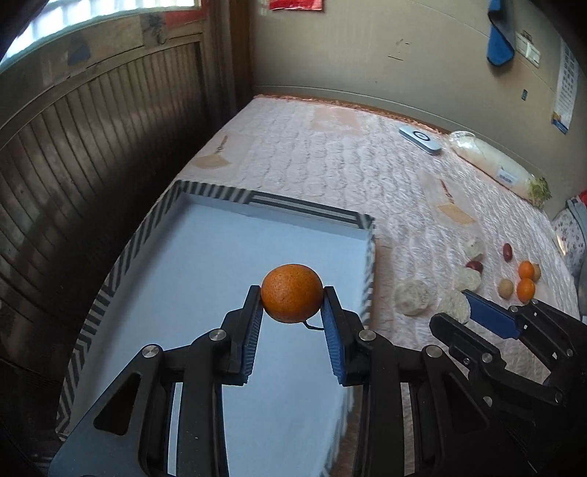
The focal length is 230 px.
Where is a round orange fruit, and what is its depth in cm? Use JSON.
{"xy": [292, 292], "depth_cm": 10.2}
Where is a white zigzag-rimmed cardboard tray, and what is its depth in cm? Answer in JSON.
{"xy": [206, 195], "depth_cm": 24.6}
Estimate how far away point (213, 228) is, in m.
0.24
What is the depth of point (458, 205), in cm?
28.9
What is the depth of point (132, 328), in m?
0.17
